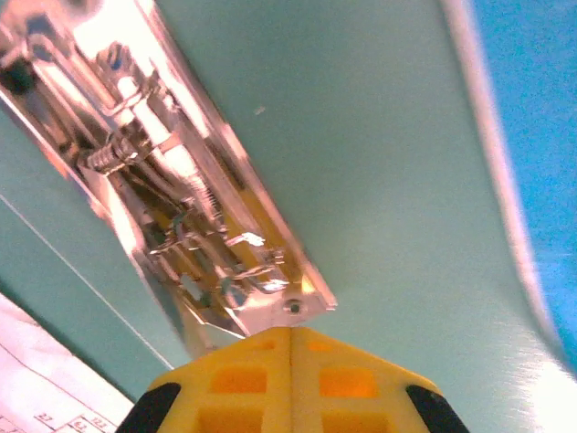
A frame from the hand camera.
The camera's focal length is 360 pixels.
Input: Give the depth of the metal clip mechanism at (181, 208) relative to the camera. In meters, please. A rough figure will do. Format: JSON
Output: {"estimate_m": 0.09}
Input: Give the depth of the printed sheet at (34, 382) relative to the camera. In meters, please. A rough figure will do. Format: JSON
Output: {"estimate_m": 0.11}
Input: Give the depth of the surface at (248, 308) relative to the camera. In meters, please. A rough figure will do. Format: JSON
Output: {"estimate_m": 0.10}
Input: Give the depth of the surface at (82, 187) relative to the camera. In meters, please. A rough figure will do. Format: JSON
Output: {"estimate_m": 0.08}
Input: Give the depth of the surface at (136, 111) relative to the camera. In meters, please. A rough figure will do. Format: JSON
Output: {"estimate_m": 0.07}
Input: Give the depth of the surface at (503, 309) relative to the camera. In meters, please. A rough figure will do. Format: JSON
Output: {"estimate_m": 0.11}
